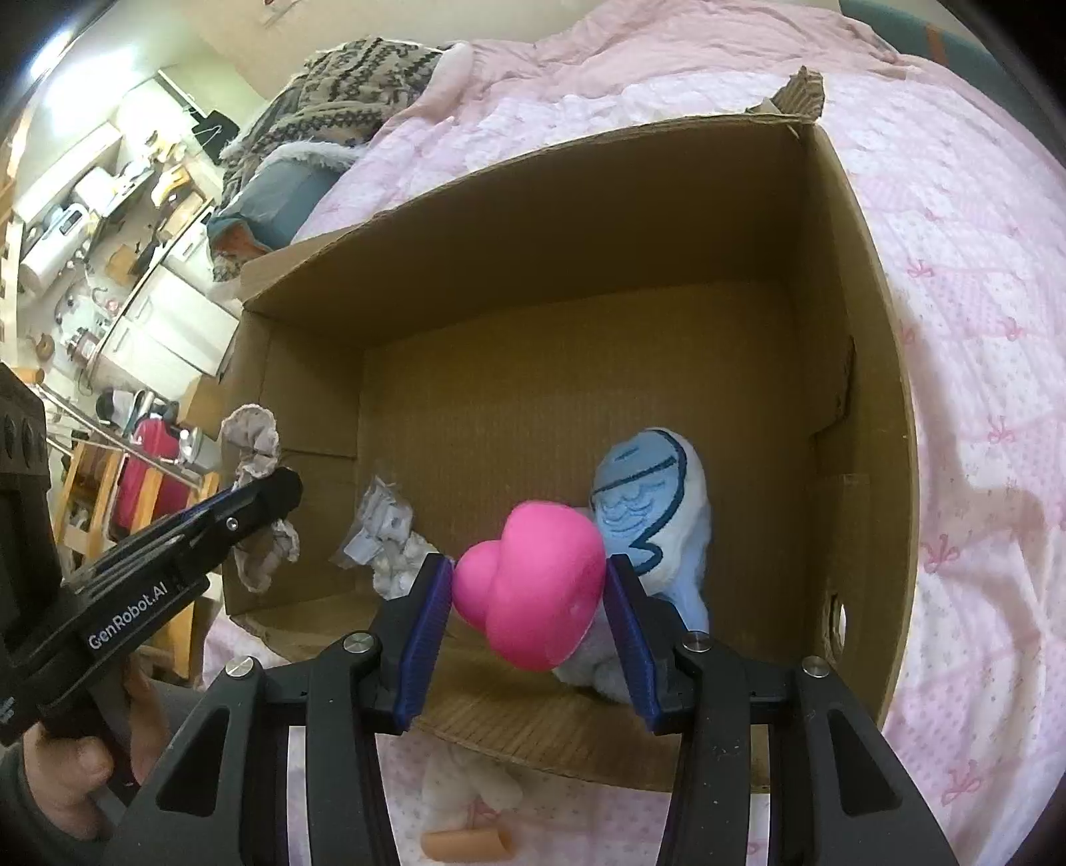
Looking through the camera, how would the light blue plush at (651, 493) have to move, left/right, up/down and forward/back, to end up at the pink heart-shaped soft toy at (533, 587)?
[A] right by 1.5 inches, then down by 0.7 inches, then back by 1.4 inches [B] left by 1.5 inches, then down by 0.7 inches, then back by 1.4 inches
B
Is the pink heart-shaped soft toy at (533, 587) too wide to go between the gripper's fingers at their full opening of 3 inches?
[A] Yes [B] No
B
